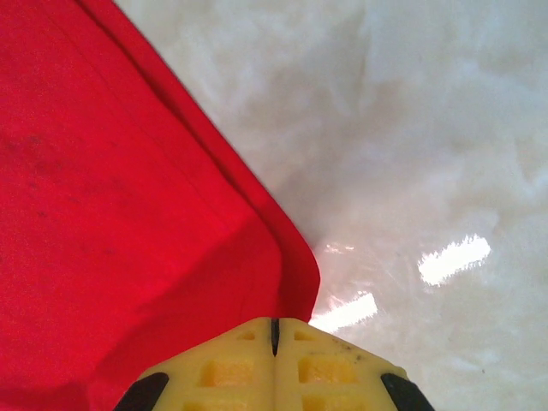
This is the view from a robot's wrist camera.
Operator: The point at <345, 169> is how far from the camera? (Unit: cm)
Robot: 12cm
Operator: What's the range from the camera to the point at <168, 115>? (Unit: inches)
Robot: 5in
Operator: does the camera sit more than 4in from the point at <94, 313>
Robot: yes
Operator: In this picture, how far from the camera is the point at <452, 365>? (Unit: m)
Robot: 0.14m
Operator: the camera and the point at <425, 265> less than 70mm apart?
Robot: no
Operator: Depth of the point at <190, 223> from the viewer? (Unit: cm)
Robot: 14cm
